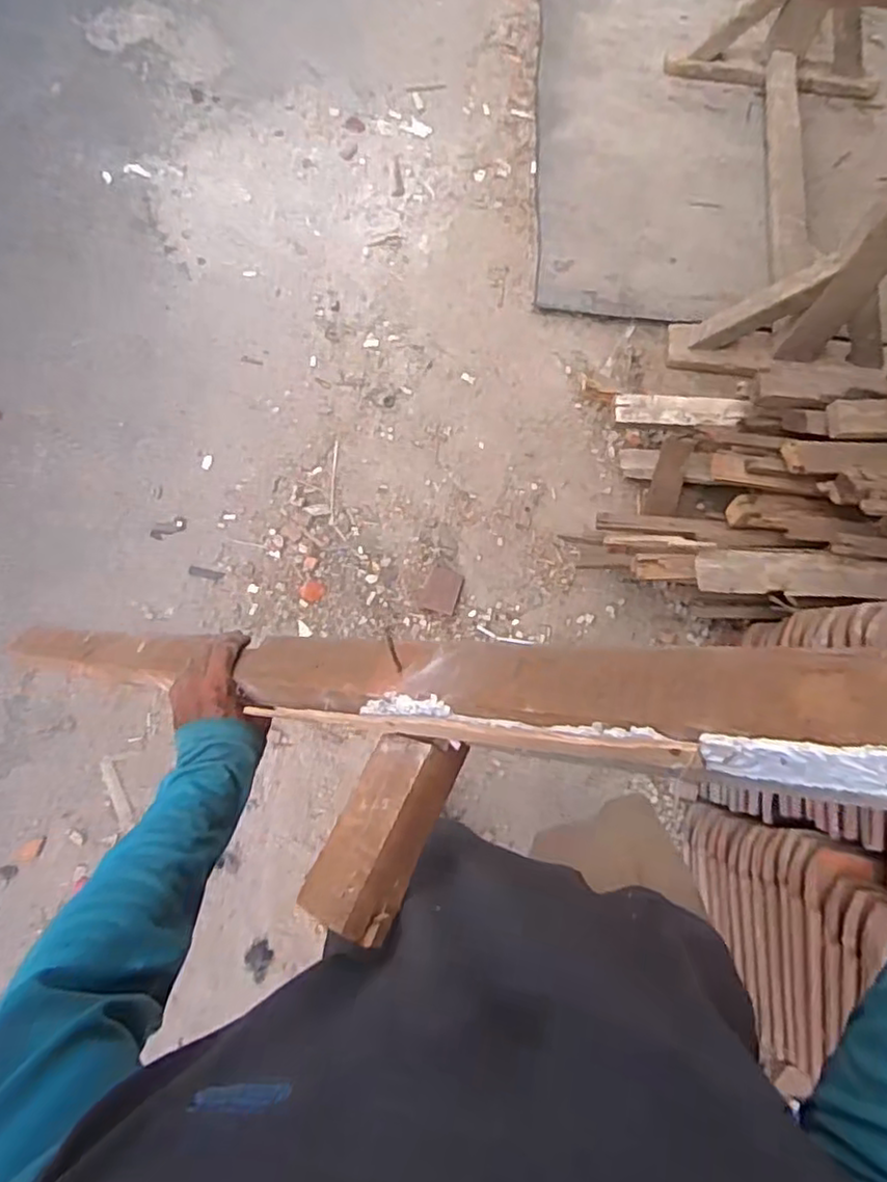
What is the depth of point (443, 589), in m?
1.50
